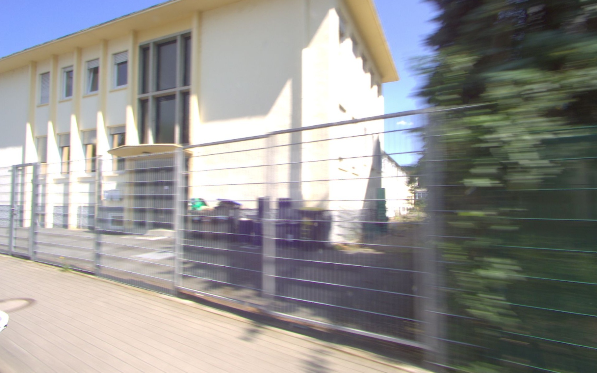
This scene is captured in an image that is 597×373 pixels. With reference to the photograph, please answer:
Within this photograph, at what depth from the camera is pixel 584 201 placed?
87.2 inches

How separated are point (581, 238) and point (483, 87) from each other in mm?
1748

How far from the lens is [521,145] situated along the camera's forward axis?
242 centimetres

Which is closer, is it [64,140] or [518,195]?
[518,195]

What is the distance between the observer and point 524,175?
2450 millimetres

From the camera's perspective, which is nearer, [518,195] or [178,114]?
[518,195]

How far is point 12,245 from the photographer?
7.48 m

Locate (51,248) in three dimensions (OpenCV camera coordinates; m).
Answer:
(-5.09, 1.23, 6.57)

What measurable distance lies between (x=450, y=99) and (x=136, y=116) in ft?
36.9

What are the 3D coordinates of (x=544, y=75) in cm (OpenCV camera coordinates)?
(201, -87, 268)

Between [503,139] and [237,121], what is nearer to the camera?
[503,139]

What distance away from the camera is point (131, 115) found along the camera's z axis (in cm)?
1158

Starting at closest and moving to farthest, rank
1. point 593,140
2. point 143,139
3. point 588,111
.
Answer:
point 593,140
point 588,111
point 143,139

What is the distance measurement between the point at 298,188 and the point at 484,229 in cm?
662

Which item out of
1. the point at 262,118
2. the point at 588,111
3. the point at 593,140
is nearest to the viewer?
the point at 593,140

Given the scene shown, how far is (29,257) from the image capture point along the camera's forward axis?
728 centimetres

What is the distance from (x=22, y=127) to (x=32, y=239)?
10980mm

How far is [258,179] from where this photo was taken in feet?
31.1

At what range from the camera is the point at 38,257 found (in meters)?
7.10

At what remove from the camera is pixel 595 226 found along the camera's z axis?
2.15 metres

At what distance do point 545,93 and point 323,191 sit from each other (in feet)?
20.1

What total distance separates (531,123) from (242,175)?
8.03m

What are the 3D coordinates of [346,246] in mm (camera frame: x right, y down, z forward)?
(1249, 1522, 8498)
